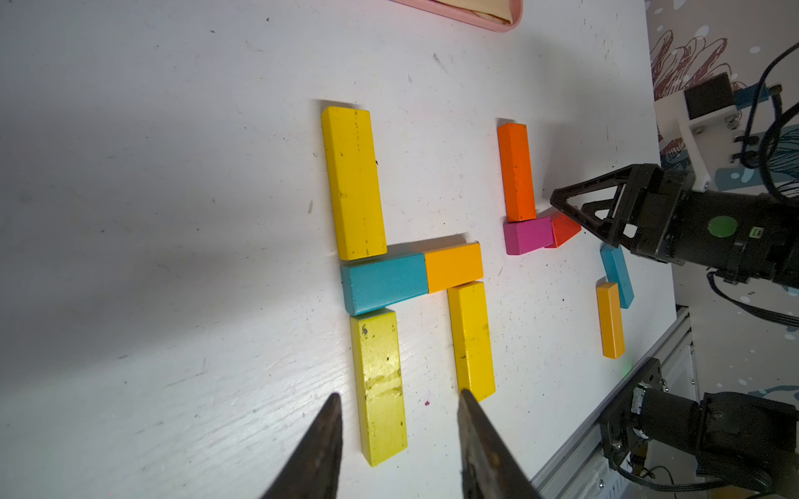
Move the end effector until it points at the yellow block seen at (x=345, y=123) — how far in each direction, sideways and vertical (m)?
Left 0.033 meters and up 0.072 meters
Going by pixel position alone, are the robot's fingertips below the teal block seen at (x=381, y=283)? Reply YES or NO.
YES
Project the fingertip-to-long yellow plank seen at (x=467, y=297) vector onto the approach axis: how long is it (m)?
0.123 meters
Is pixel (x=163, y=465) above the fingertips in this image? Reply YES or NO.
NO
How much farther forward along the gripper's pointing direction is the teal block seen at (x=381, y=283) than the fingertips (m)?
0.093 meters
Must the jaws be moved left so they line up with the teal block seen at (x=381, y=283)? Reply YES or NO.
YES
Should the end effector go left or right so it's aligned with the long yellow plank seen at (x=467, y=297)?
Right
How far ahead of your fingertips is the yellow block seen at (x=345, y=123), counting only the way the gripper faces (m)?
0.128 meters
